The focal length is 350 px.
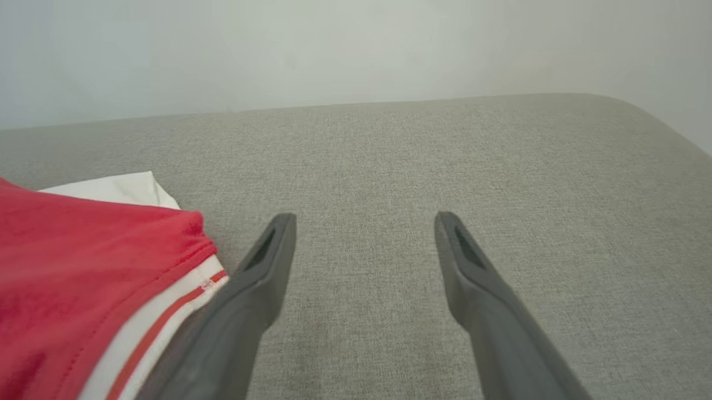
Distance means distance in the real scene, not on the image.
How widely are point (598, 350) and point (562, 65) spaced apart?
0.489 metres

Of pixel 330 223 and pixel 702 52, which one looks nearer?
pixel 330 223

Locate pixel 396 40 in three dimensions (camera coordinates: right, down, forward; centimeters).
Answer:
(5.8, -22.7, 48.8)

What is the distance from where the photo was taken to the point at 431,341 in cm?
16.6

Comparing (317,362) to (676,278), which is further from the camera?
(676,278)

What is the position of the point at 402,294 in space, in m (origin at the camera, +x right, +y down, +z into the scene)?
(0.024, 0.049, 0.184)

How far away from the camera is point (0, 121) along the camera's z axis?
0.568 m

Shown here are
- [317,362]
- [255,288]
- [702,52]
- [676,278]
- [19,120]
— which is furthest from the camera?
[19,120]

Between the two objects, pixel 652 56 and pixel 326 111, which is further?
pixel 652 56

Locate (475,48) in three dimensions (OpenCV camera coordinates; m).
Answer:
(0.174, -0.223, 0.494)

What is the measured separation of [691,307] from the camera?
0.172 metres

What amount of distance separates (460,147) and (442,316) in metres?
0.158

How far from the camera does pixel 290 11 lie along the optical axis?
46.5cm

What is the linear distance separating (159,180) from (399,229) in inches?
7.30

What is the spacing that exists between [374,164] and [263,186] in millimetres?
84

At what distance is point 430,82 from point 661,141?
1.018 feet

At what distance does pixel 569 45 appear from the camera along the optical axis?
0.489m

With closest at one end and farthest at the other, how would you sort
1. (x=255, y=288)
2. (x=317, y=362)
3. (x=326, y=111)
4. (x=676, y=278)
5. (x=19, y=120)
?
(x=255, y=288) → (x=317, y=362) → (x=676, y=278) → (x=326, y=111) → (x=19, y=120)

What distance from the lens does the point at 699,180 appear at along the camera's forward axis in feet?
0.824

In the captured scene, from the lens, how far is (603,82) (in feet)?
1.722

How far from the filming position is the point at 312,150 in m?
0.294

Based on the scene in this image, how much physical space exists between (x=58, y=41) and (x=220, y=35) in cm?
23.1

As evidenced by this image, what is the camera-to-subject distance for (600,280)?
7.29 inches
